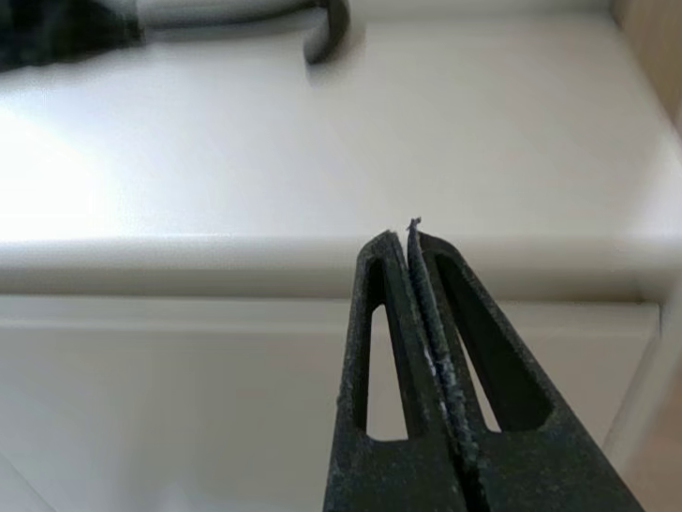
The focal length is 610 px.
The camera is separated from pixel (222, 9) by 19.5 in.
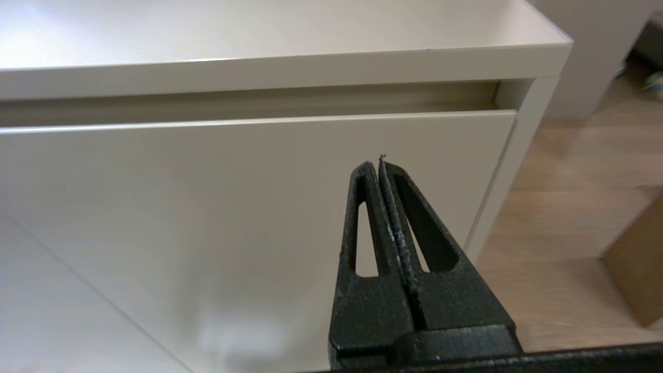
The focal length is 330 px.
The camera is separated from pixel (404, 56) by 9.9 in.
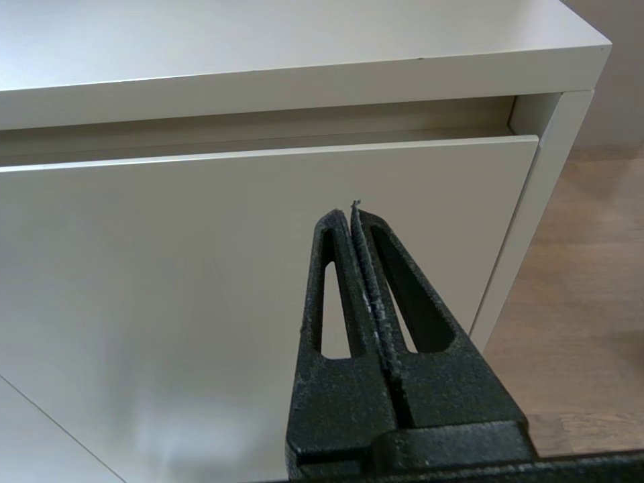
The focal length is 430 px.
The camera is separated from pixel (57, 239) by 13.1 in.
